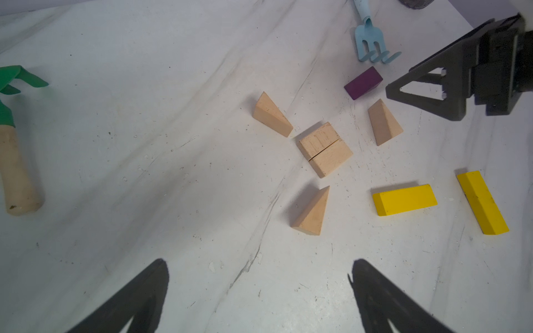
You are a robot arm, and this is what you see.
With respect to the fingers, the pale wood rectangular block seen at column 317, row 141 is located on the right.
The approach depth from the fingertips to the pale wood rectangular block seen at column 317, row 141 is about 19.2 cm.
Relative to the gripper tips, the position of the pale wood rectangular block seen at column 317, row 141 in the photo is higher.
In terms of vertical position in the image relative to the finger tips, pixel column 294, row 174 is further up.
